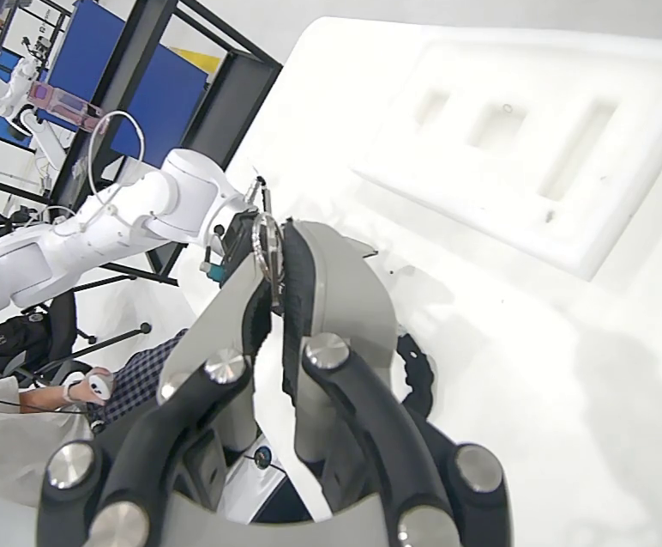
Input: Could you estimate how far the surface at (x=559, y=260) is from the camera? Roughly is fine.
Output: 14 inches
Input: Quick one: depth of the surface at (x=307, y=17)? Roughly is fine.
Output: 75 inches
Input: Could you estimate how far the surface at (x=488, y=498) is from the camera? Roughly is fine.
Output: 3 inches
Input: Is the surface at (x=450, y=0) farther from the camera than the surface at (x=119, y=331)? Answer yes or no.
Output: No
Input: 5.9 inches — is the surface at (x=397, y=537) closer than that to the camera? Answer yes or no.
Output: Yes
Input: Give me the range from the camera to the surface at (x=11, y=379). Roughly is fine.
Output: 38 inches
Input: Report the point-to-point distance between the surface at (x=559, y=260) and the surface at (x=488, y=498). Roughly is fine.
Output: 13 inches
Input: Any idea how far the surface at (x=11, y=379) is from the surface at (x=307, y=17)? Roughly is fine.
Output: 75 inches
